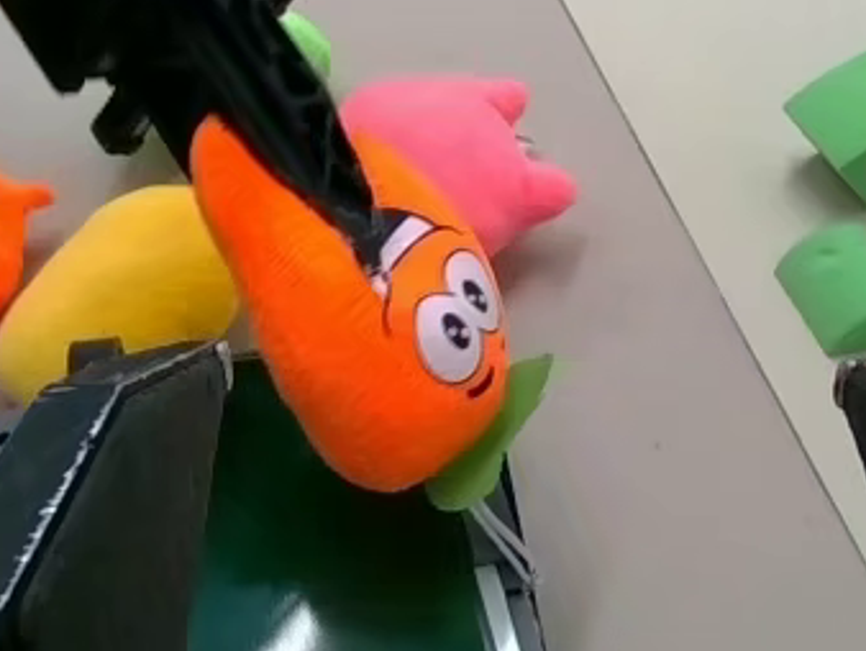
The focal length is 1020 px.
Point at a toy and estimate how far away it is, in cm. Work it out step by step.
Location: (449, 124)
Opposite edges: (403, 80), (556, 213)
Apparent size = sqrt((556 - 403)**2 + (213 - 80)**2) = 203 px
Real size ~ 8.5 cm
Distance = focal length * real size / apparent size = 1020 * 8.5 / 203 = 42.7 cm
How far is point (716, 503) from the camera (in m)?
0.355
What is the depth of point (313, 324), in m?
0.220
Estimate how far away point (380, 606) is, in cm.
25.2
